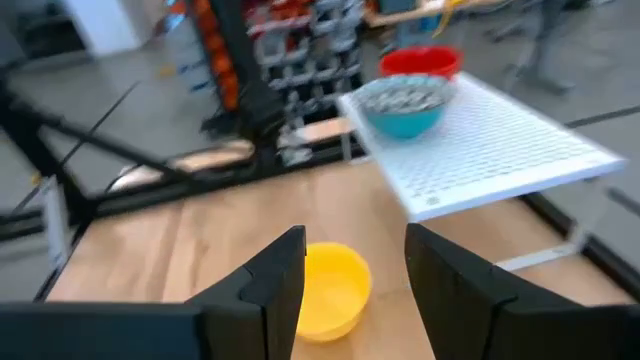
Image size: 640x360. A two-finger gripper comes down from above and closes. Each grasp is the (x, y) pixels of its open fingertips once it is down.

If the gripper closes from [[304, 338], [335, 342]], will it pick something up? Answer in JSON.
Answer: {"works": false, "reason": "finger_hits_object"}

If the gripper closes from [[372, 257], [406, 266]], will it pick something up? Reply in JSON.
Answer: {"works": false, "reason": "misses"}

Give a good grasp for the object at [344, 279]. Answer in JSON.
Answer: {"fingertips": [[344, 309], [380, 324]]}

